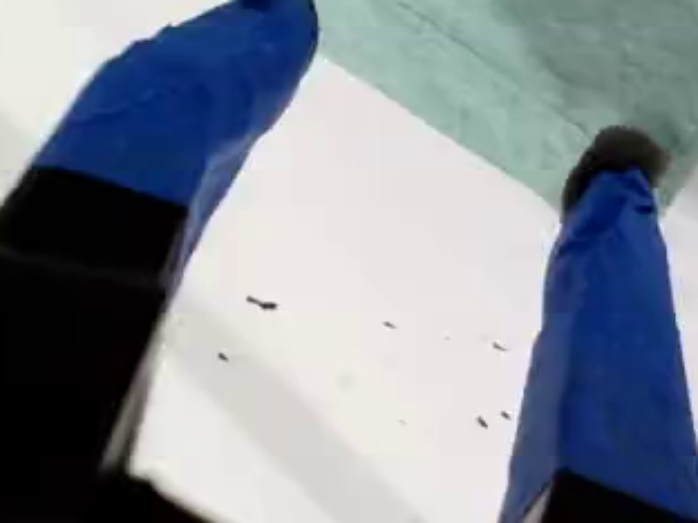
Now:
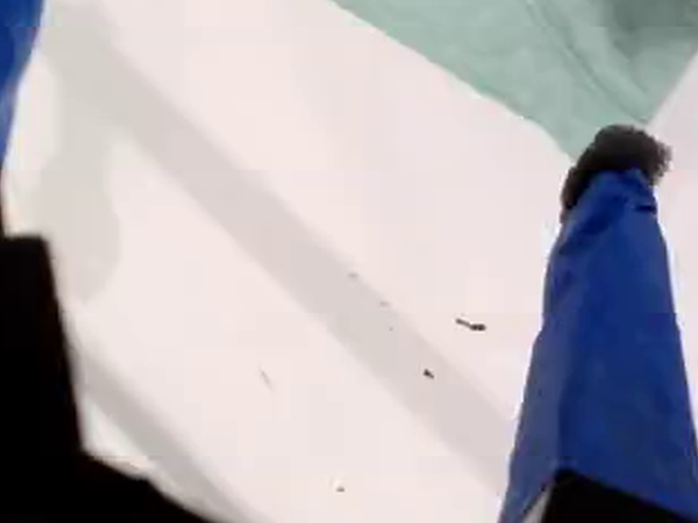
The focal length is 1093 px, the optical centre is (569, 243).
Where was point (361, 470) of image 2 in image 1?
[167, 460]
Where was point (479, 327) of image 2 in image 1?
[270, 305]
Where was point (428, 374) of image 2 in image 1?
[222, 357]
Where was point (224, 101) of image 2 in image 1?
[1, 63]
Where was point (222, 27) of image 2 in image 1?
out of view
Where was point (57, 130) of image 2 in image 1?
out of view
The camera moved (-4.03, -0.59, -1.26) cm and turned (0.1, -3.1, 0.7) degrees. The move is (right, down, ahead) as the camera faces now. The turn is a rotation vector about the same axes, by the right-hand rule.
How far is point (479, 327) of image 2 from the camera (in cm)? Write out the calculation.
In image 1: (270, 305)
Lens distortion: small
Without the rotation = (270, 305) rotated by (-0.1, 3.1, -0.7) degrees = (333, 309)
Parallax in x = 333 - 479 = -146 px
Pixels from centre = 333 - 569 = -236 px
Depth = (focal length * move right - pixels from centre * move ahead) / parallax = (1093 * (-4.03) - (-236) * (-1.26)) / (-146) = (-4404.79 - 297.36) / (-146) = -4702.15 / (-146) = 32.2 cm
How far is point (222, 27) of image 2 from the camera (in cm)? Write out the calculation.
In image 1: out of view, so can't triangulate
Depth by eye: about 32.8 cm
